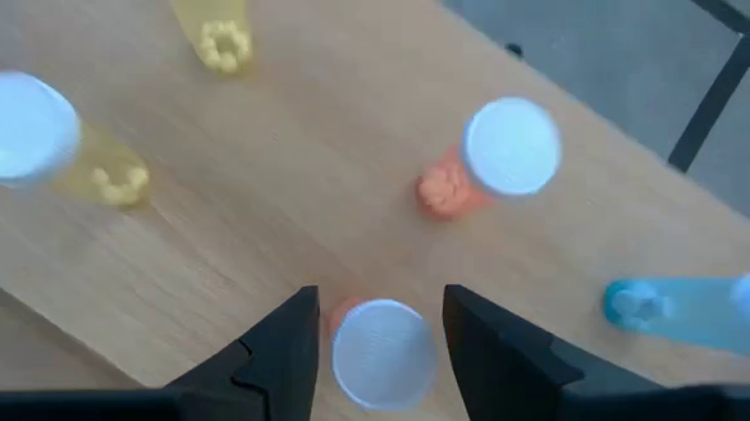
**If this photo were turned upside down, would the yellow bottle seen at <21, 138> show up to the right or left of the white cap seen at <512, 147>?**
Right.

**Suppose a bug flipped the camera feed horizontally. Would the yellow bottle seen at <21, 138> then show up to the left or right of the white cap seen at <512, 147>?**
Right.

